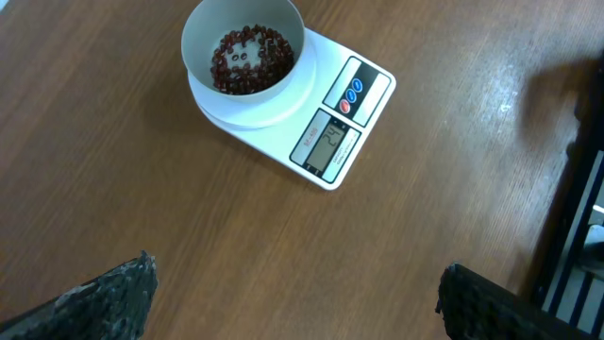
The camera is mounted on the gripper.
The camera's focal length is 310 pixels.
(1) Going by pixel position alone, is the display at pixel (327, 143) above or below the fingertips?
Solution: above
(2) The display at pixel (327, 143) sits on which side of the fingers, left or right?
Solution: right
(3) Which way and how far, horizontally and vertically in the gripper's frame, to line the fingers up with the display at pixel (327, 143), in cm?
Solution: right 2.8, down 5.0
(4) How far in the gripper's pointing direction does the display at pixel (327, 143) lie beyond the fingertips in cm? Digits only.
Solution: 24.5
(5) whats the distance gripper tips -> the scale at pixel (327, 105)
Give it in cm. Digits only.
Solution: 27.1
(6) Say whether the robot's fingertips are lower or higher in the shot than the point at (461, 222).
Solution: lower
